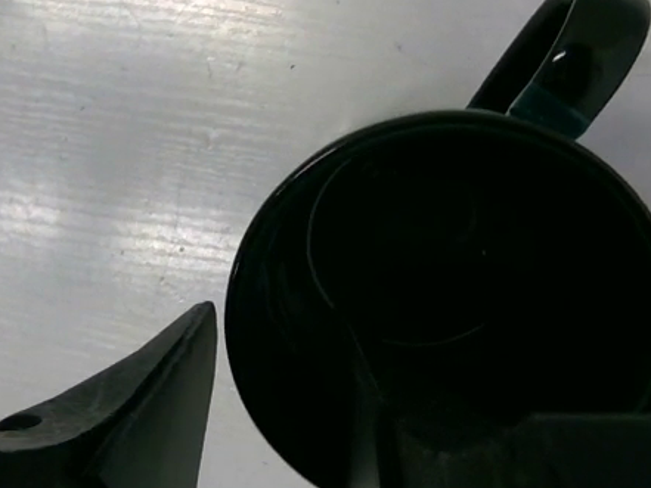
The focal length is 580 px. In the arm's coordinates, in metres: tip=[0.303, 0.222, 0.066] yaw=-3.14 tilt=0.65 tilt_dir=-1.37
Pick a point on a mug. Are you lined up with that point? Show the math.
Mug: at (452, 264)
Spot straight below the gripper: (275, 311)
Offset right in the picture: about 0.050 m
Offset up in the picture: about 0.002 m
Picture right, in the arm's axes = (cos(yaw), sin(yaw)) = (cos(-3.14), sin(-3.14)) = (-1.000, -0.002)
Picture up, in the arm's axes = (-sin(yaw), cos(yaw)) = (0.002, -1.000)
Move = offset right * picture right + offset up * picture up = 0.050 * (-1.000, -0.002) + 0.002 * (0.002, -1.000) = (-0.050, -0.002) m
New position = tip + move = (0.303, 0.222) + (-0.050, -0.002) = (0.253, 0.220) m
Length of the move = sqrt((-0.050)^2 + (-0.002)^2) = 0.050 m
Lined up (within 0.02 m)? 0.050 >= 0.02, so no
